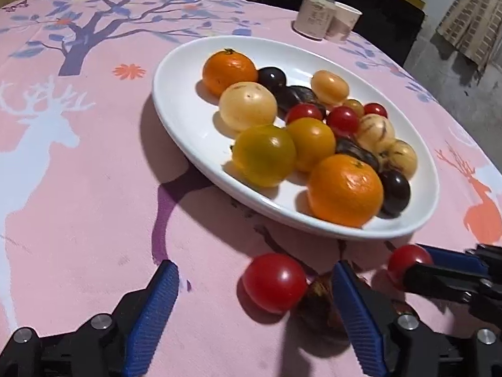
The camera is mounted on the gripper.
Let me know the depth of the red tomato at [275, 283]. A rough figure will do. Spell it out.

One hundred twenty-nine millimetres

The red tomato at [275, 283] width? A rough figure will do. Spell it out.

Thirty millimetres

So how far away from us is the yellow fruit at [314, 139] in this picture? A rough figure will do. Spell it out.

One hundred eighty-two millimetres

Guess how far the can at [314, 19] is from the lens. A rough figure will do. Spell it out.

Four hundred sixty-five millimetres

